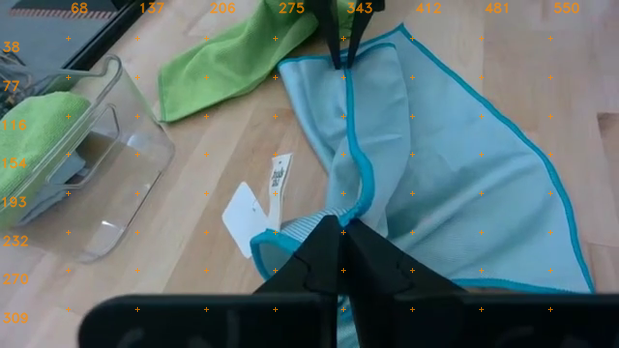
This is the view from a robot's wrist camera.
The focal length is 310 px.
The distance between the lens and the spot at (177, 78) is 40 cm.
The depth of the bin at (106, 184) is 33 cm.
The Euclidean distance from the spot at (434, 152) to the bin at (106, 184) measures 34 cm.
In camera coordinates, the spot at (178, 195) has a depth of 31 cm.
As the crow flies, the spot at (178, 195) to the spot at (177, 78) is 18 cm.
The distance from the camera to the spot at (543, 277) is 22 cm.
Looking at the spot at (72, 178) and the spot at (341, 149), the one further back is the spot at (72, 178).
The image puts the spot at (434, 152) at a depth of 29 cm.
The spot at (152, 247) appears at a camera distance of 28 cm.
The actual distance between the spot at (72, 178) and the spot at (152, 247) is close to 14 cm.
